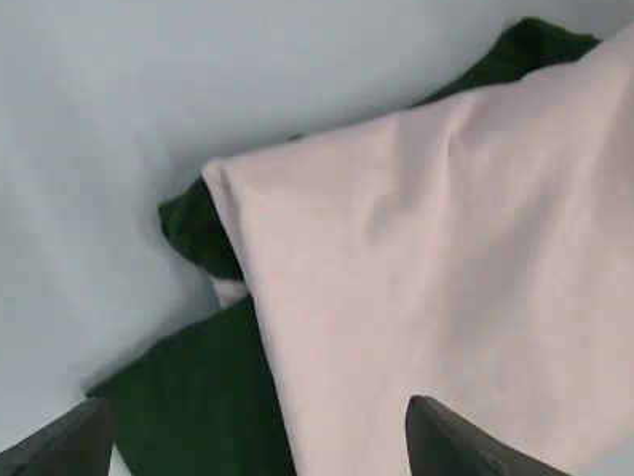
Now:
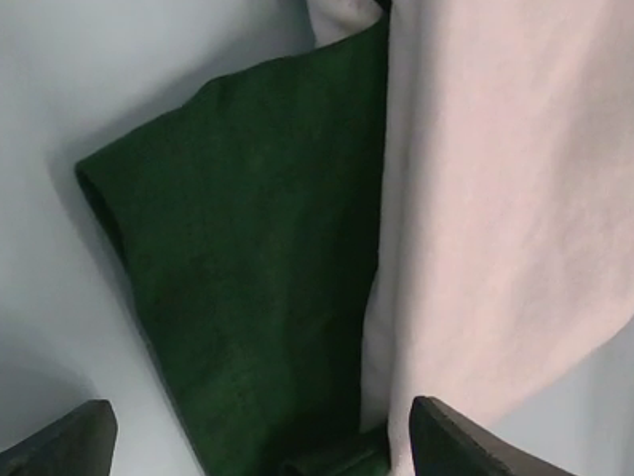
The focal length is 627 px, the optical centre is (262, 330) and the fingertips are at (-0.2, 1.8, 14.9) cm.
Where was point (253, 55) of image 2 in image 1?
[180, 322]
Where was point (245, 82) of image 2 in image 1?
[175, 337]
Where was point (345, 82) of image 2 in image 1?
[235, 330]
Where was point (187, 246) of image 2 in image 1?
[155, 429]
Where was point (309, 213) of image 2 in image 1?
[237, 404]
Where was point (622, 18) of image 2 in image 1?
[465, 241]
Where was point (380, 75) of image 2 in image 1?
[259, 321]
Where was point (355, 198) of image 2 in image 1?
[268, 392]
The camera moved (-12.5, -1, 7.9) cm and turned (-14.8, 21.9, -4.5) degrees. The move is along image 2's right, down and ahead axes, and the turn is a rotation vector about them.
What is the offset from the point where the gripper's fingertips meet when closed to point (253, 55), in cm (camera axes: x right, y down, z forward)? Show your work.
Match in image 1: (180, 322)
Lens distortion: small
Corrected for the turn = (180, 322) rotated by (14.8, -21.9, 4.5) degrees = (-93, 122)
Shift in x = -93 - 253 = -346 px
Pixels from centre = -93 - 262 = -355 px
Depth = (focal length × move right - pixels from centre × move ahead) / shift = (627 × (-12.5) - (-355) × 7.9) / (-346) = (-7837.5 - (-2804.5)) / (-346) = -5033 / (-346) = 14.5 cm
Right of the camera = (x - centre x) × depth / focal length = (253 - 262) × 14.5 / 627 = -0.2 cm
Down from the camera = (y - centre y) × depth / focal length = (55 - 330) × 14.5 / 627 = -6.4 cm
From the fingertips = (right, down, depth) - fingertips = (-0.2, -6.4, 14.5) - (-0.2, 1.8, 14.9) = (0.0, -8.2, -0.4) cm
Between the fingers? no
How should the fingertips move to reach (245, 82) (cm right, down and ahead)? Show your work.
Match in image 1: (175, 337)
Lens distortion: small
Corrected for the turn = (175, 337) rotated by (14.8, -21.9, 4.5) degrees = (-100, 140)
Shift in x = -100 - 245 = -345 px
Pixels from centre = -100 - 262 = -362 px
Depth = (focal length × move right - pixels from centre × move ahead) / shift = (627 × (-12.5) - (-362) × 7.9) / (-345) = (-7837.5 - (-2859.8)) / (-345) = -4977.7 / (-345) = 14.4 cm
Right of the camera = (x - centre x) × depth / focal length = (245 - 262) × 14.4 / 627 = -0.4 cm
Down from the camera = (y - centre y) × depth / focal length = (82 - 330) × 14.4 / 627 = -5.7 cm
From the fingertips = (right, down, depth) - fingertips = (-0.4, -5.7, 14.4) - (-0.2, 1.8, 14.9) = (-0.2, -7.5, -0.5) cm
Between the fingers? no
